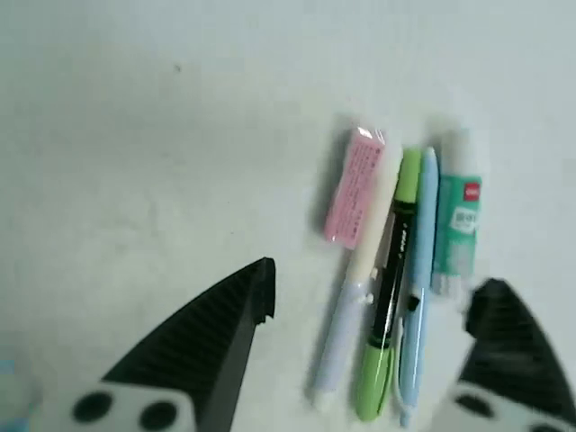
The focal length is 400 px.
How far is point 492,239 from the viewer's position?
23.3 cm

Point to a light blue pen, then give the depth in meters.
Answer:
(416, 288), 0.225 meters

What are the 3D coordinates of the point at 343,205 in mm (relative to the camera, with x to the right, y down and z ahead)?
(24, -6, 218)

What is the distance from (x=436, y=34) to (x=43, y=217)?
232 mm

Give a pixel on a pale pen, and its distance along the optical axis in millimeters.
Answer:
(346, 334), 227 millimeters

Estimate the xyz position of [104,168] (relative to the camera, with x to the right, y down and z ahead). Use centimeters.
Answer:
(-10.2, -2.5, 21.6)

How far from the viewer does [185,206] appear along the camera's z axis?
0.721 ft

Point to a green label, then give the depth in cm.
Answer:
[459,226], 21.4 cm

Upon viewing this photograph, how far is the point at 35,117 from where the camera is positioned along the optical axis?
0.694 ft

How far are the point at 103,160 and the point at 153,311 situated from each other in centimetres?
8.6

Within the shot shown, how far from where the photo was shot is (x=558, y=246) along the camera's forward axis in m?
0.237

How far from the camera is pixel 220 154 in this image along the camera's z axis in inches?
8.61

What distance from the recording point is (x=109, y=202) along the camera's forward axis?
0.217m

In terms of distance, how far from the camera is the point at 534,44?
8.81 inches

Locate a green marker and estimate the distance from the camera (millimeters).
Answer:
(391, 288), 224 millimeters

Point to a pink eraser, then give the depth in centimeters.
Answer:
(353, 188), 21.7 centimeters

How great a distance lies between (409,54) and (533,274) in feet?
0.476

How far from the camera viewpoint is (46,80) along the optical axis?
0.690ft

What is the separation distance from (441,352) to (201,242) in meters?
0.151
